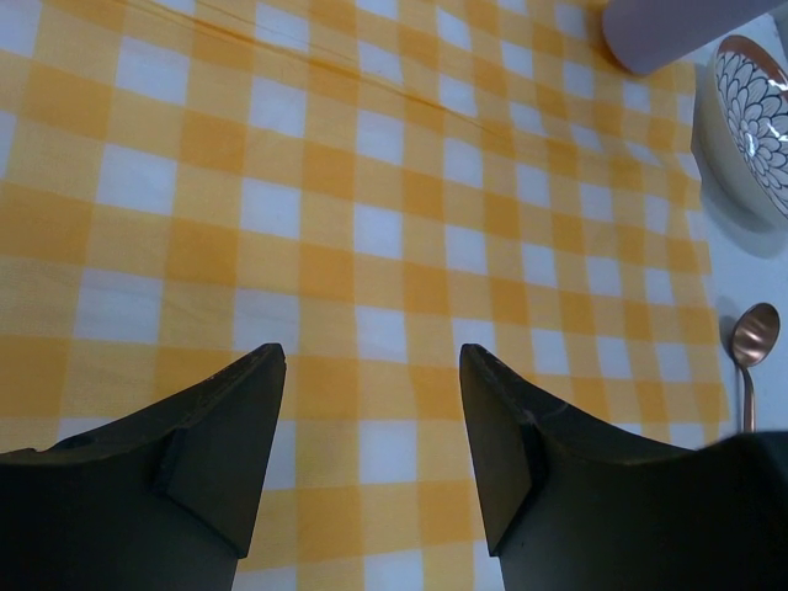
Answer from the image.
### Which side of the spoon at pixel column 754, row 337 do I nudge, right or left, so it ends up closer to the middle of the image?
[A] right
[B] left
[A]

### From the camera's view, to sweep the spoon at pixel column 754, row 337 away from the gripper, do you sweep to the left?
[A] no
[B] yes
[A]

